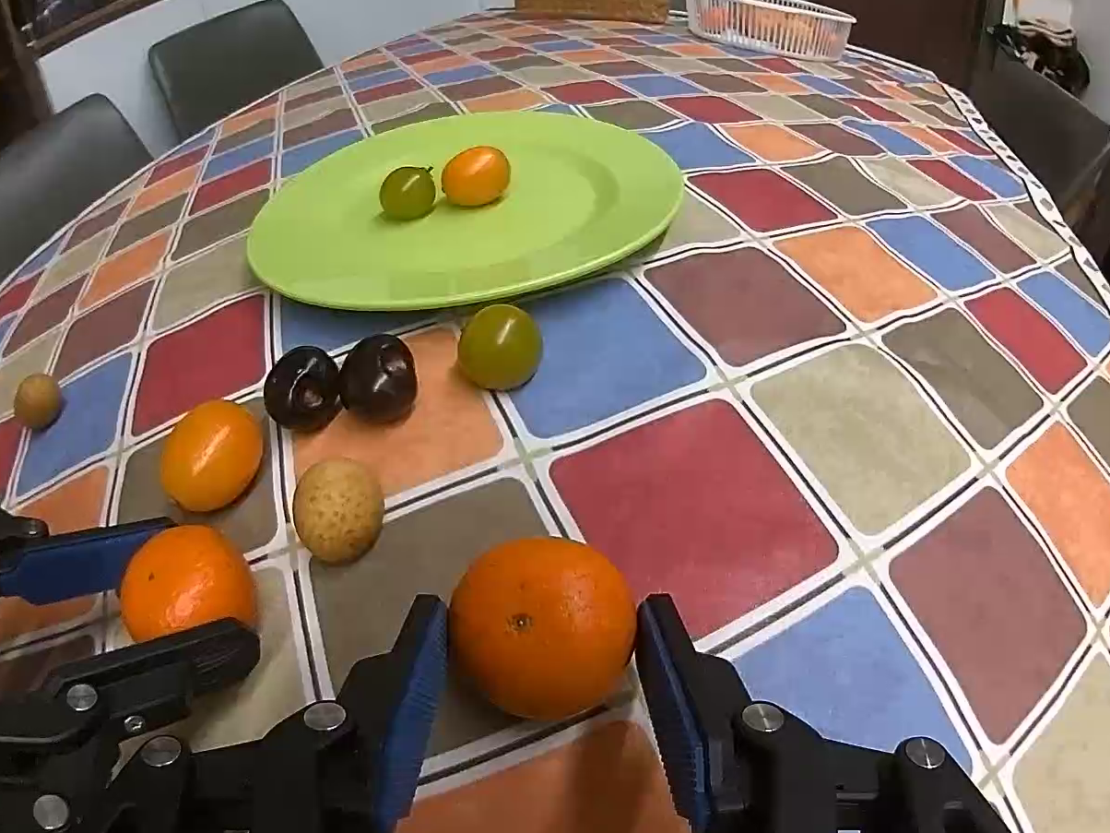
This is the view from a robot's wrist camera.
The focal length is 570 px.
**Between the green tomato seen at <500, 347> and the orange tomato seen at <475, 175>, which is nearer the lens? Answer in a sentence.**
Of the orange tomato seen at <475, 175> and the green tomato seen at <500, 347>, the shallower in depth is the green tomato.

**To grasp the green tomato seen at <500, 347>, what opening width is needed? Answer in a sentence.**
Measured across, the green tomato seen at <500, 347> comes to 2.7 centimetres.

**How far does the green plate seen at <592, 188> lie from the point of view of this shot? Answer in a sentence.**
The green plate seen at <592, 188> sits 27.2 centimetres from the camera.

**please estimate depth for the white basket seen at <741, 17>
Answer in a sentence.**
The distance between the camera and the white basket seen at <741, 17> comes out to 56.6 centimetres.

